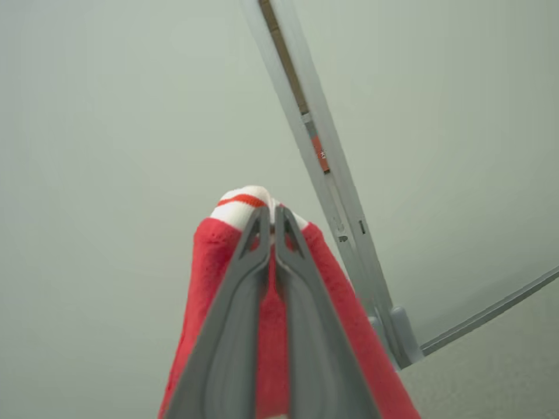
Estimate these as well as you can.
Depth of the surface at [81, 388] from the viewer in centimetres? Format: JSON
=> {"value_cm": 62.9}
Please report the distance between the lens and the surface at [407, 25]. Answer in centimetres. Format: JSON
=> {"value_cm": 52.5}
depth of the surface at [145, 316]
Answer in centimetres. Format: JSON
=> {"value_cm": 60.5}
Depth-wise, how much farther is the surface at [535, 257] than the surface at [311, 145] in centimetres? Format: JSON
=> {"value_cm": 19.2}
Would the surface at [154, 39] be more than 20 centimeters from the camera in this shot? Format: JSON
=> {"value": true}
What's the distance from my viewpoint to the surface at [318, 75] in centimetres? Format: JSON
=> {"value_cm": 52.1}
